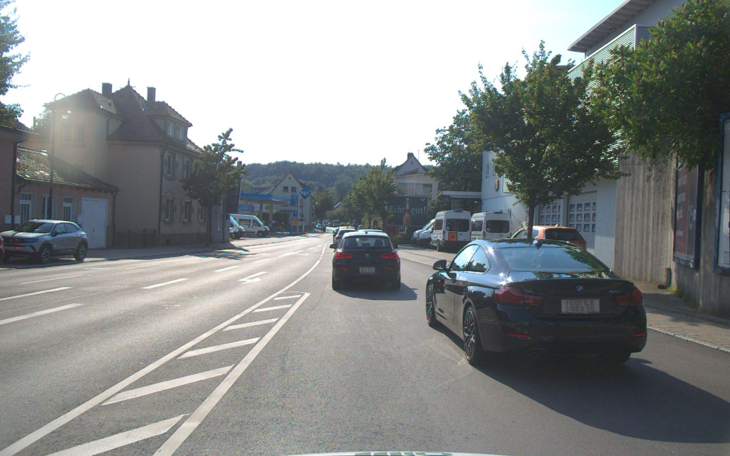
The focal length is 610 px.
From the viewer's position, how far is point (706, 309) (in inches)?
462

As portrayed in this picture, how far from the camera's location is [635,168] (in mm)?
21040

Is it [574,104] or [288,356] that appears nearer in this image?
[288,356]

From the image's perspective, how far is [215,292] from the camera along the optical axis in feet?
48.0

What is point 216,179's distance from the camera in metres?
40.8

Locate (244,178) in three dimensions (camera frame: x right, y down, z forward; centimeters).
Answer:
(-898, -313, 4362)

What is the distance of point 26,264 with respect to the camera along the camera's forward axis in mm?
22752

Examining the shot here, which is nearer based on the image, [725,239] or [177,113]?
[725,239]

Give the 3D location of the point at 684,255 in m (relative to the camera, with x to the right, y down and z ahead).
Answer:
(7.33, 0.70, 14.36)

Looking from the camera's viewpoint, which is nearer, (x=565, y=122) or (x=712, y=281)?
(x=712, y=281)

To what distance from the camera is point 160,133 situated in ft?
139

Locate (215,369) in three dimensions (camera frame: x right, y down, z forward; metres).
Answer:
(-1.68, 1.50, 6.63)

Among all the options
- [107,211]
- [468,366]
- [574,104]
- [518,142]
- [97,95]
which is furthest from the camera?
[97,95]

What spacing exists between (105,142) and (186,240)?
8.66 m

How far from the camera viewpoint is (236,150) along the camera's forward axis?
4295cm

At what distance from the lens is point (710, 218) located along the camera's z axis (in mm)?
11760

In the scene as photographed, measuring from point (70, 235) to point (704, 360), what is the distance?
23.3 m

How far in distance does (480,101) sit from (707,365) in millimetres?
13424

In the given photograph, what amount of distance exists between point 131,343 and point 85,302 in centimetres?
496

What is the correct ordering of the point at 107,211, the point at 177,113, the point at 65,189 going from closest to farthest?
the point at 65,189 → the point at 107,211 → the point at 177,113

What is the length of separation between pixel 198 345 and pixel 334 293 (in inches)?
275

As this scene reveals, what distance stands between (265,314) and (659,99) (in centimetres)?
775

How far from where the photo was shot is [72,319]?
1009cm
